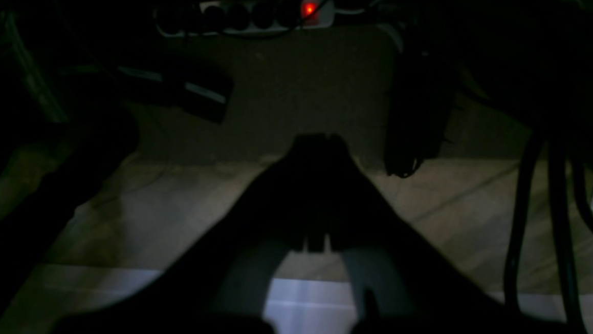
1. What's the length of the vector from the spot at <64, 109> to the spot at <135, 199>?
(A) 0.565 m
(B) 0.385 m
B
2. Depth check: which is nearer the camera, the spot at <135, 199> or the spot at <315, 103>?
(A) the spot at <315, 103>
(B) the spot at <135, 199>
A
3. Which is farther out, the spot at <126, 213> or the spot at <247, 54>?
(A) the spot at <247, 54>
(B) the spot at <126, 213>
B
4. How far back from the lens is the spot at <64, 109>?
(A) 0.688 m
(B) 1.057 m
A
